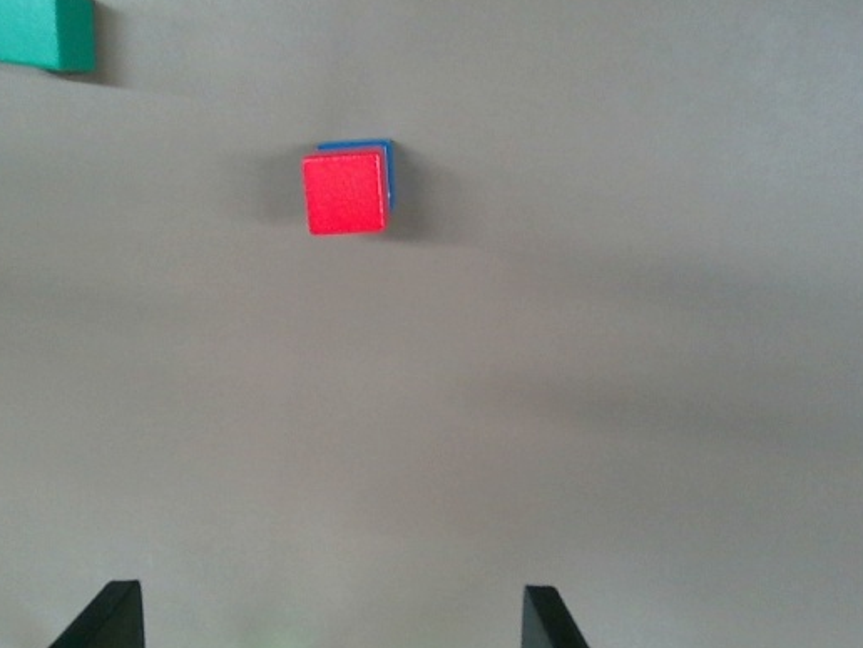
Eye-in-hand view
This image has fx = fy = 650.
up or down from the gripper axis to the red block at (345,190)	up
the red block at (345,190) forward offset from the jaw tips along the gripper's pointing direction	26.0 centimeters
